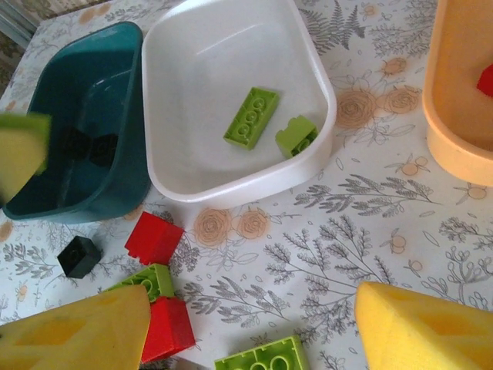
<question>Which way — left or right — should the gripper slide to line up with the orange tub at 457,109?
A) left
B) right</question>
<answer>B) right</answer>
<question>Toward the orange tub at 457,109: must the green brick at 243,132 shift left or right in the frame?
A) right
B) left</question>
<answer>A) right</answer>
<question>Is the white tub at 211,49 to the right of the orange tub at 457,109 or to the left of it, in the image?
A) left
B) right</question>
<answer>A) left</answer>
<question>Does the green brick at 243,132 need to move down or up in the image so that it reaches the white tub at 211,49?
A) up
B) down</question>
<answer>A) up</answer>
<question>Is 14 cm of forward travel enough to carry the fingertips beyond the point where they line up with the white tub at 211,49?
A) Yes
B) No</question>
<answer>B) No</answer>
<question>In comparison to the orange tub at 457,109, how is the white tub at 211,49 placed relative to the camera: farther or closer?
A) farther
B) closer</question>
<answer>A) farther</answer>
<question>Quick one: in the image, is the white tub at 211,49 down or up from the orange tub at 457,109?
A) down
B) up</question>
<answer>B) up</answer>
